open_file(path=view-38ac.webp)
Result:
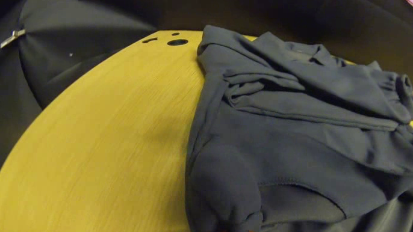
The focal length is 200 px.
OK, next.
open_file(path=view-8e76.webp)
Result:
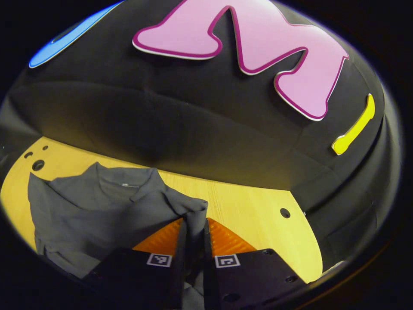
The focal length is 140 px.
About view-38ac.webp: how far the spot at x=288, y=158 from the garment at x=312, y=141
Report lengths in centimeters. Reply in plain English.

Taking depth into account, the spot at x=288, y=158 and the garment at x=312, y=141 are 4.2 cm apart.

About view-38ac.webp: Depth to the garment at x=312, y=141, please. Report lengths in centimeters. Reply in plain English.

The distance from the camera to the garment at x=312, y=141 is 18.7 cm.

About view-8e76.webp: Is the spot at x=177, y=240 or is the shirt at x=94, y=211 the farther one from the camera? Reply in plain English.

Looking at the spot at x=177, y=240 and the shirt at x=94, y=211, the one further back is the shirt at x=94, y=211.

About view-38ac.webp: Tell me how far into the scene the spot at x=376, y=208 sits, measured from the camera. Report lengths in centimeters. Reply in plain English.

The depth of the spot at x=376, y=208 is 11.3 cm.

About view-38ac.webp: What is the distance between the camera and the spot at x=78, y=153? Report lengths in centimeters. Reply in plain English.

Looking through the camera, the spot at x=78, y=153 is about 20.1 cm away.

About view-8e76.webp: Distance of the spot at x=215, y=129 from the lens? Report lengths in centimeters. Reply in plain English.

The camera is separated from the spot at x=215, y=129 by 23.0 cm.

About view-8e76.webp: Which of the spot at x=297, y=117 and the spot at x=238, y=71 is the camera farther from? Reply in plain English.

For the spot at x=297, y=117 versus the spot at x=238, y=71, the deeper object is the spot at x=297, y=117.

